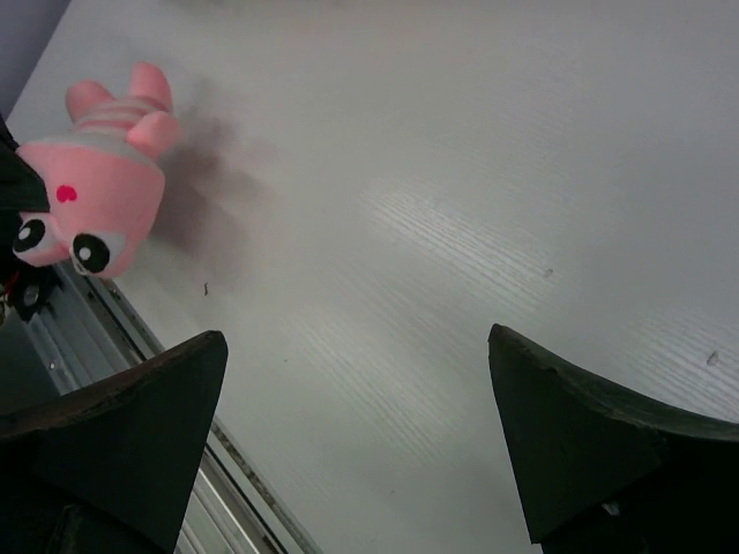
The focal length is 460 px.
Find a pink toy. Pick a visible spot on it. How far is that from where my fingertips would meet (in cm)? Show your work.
Where the fingertips would meet: at (355, 339), depth ≈ 14.9 cm
Pink toy: at (104, 179), depth ≈ 32.9 cm
Forward = object depth - fingertip depth = 32.9 - 14.9 = 18.0 cm
Right of the fingertips ≈ -18.9 cm
Down from the fingertips ≈ -9.3 cm
Distance = √(forward² + right² + down²) = √(18.0² + (-18.9)² + (-9.3)²) = 27.7 cm
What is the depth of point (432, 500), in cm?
27.9
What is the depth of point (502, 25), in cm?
32.2
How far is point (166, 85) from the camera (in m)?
0.406
